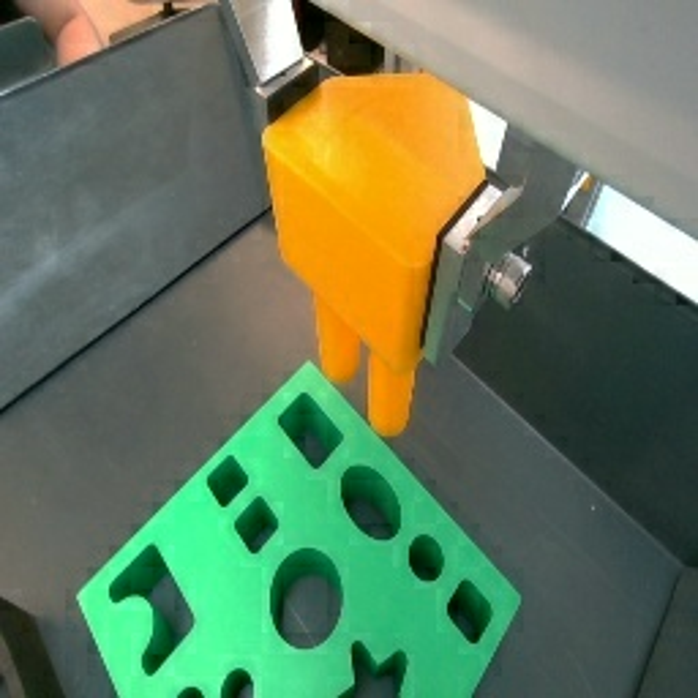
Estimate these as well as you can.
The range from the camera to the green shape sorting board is 0.33 meters.
